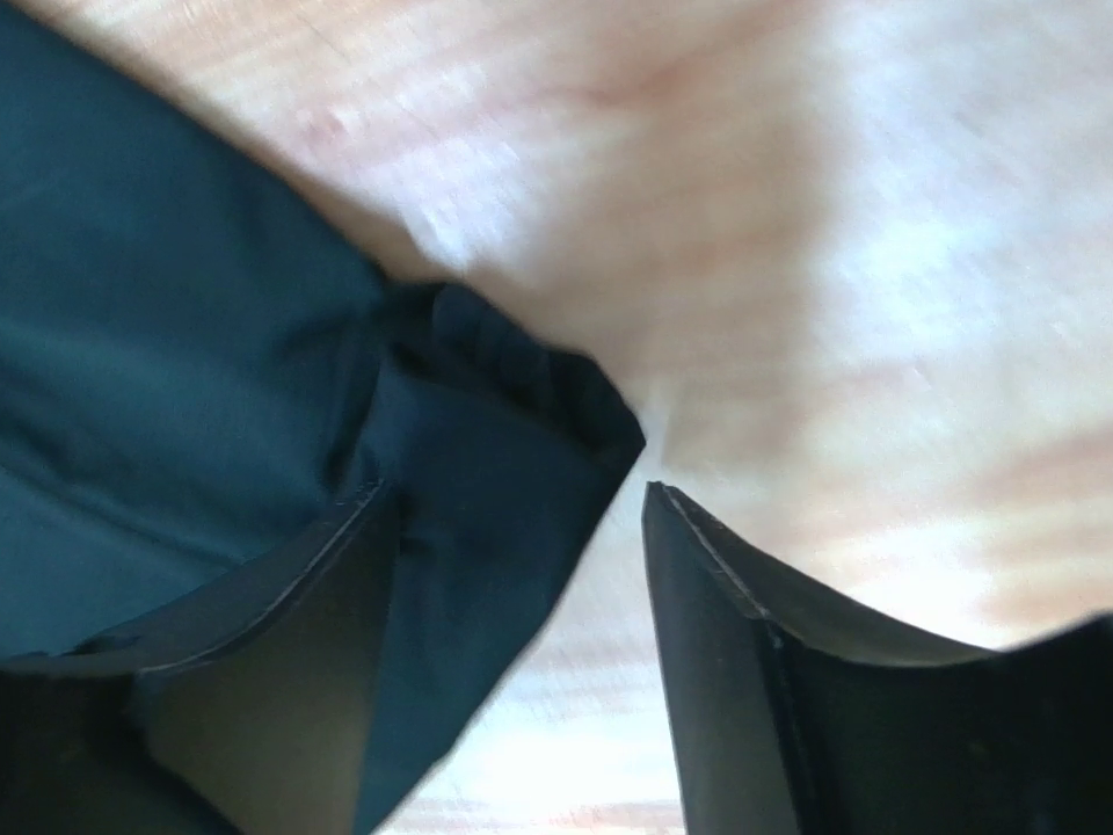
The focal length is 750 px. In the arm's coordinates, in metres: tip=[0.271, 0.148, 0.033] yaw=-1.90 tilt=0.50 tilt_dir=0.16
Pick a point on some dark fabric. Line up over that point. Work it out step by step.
Dark fabric: at (115, 367)
Where the gripper would land: (527, 480)
Gap right in the picture ≈ -0.101 m
Gap up in the picture ≈ 0.015 m
Picture right, in the arm's axes = (cos(yaw), sin(yaw)) = (cos(-1.90), sin(-1.90)) = (-0.323, -0.946)
Picture up, in the arm's axes = (-sin(yaw), cos(yaw)) = (0.946, -0.323)
Move = gap right × picture right + gap up × picture up = -0.101 × (-0.323, -0.946) + 0.015 × (0.946, -0.323) = (0.047, 0.091) m
New position = tip + move = (0.271, 0.148) + (0.047, 0.091) = (0.318, 0.239) m
Distance to move = √(0.047² + 0.091²) = 0.102 m
Lined up before the move (within 0.02 m)? 0.102 ≥ 0.02, so no
